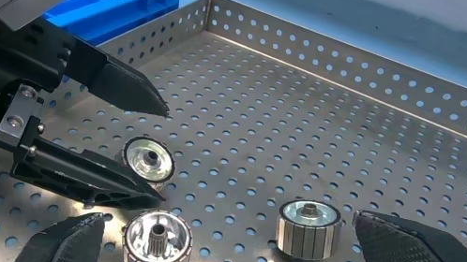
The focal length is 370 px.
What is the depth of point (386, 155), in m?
0.321
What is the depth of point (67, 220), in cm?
8.9
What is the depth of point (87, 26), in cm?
30.9
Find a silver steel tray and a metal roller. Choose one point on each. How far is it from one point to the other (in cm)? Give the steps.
Silver steel tray: at (287, 112), depth ≈ 34.5 cm
Metal roller: at (309, 224), depth ≈ 21.9 cm
Offset across the image ≈ 9.2 cm
Depth offset = 34.5 - 21.9 = 12.6 cm
Total distance = sqrt(offset across the image^2 + depth offset^2) = sqrt(9.2^2 + 12.6^2) = 15.6 cm
